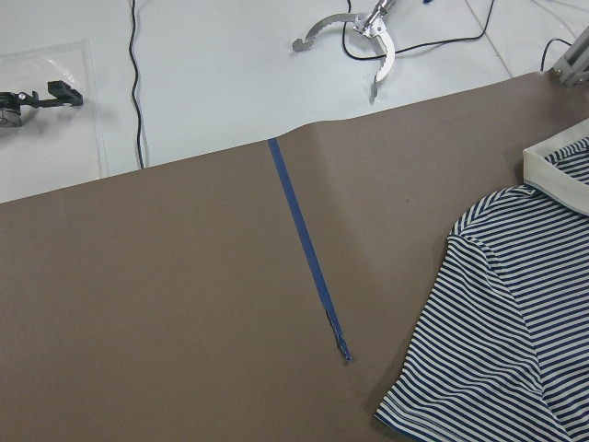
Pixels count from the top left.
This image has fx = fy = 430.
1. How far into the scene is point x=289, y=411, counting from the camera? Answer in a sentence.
Point x=289, y=411 is at a depth of 385 millimetres.
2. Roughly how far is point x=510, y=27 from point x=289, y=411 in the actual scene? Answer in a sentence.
Going straight from point x=510, y=27 to point x=289, y=411 covers 687 millimetres.
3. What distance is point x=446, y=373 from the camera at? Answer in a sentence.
Relative to the camera, point x=446, y=373 sits at a depth of 401 millimetres.
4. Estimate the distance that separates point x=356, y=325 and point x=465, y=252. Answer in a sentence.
The real-world distance between point x=356, y=325 and point x=465, y=252 is approximately 135 millimetres.
